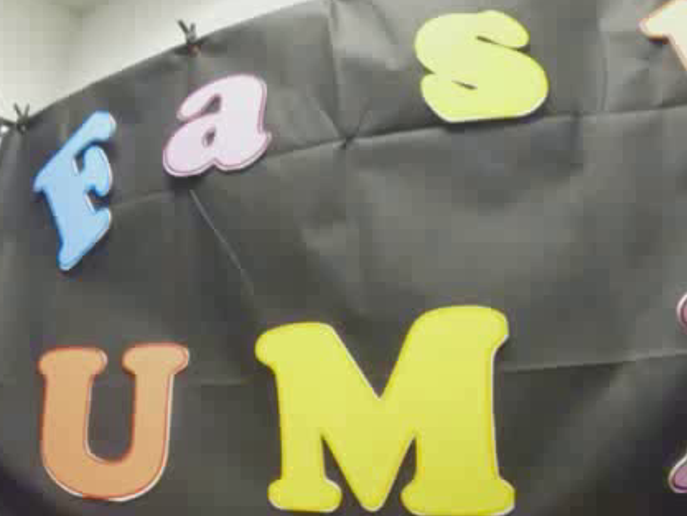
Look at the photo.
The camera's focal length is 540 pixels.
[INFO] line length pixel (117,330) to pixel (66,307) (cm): 16
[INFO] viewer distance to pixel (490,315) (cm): 67
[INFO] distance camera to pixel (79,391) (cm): 81
